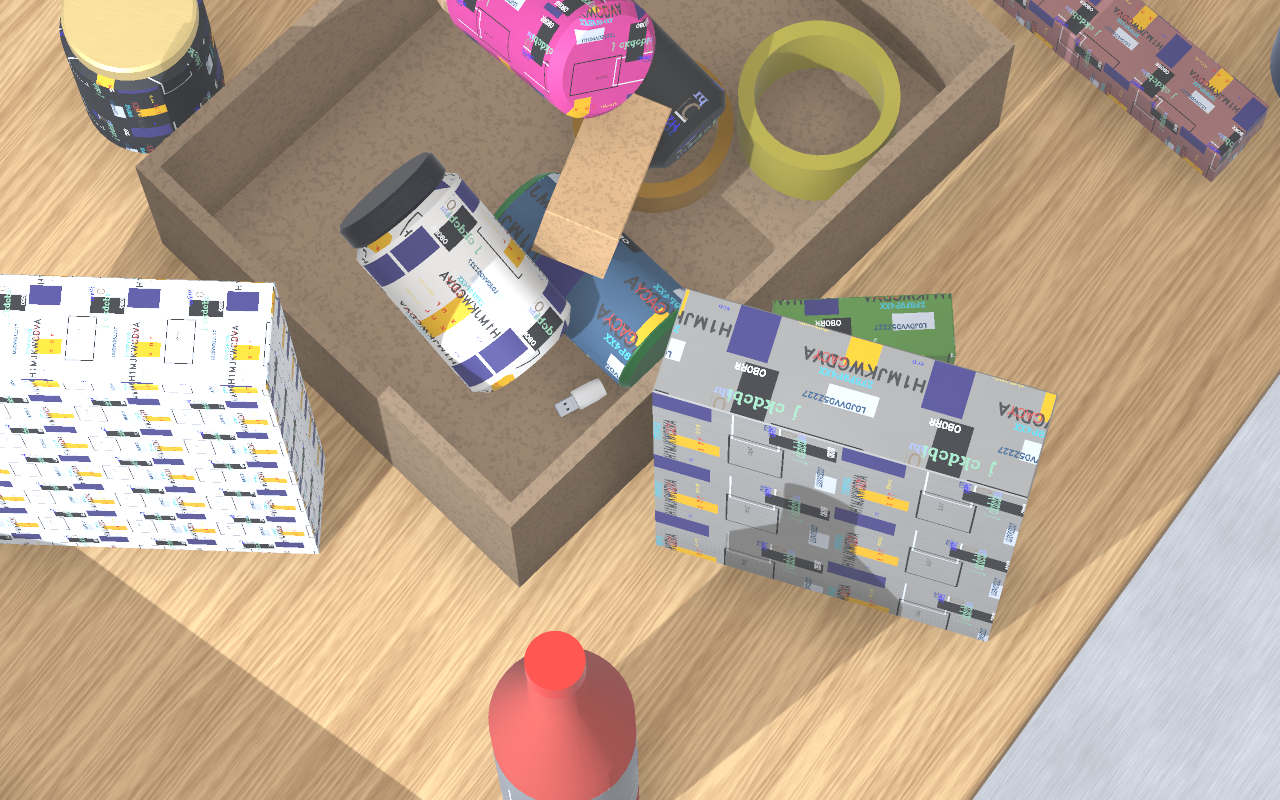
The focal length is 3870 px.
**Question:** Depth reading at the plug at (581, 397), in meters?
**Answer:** Roughly 2.23 m

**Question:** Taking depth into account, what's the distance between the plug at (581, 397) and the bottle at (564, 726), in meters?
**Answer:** Roughly 0.33 m

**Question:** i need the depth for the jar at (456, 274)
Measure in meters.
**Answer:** Roughly 2.14 m

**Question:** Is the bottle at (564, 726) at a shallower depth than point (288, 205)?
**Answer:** Yes

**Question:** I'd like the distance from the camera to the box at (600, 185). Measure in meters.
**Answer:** Roughly 2.15 m

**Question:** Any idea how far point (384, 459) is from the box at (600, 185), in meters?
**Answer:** Roughly 0.22 m

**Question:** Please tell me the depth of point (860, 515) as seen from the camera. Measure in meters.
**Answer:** Roughly 2.04 m

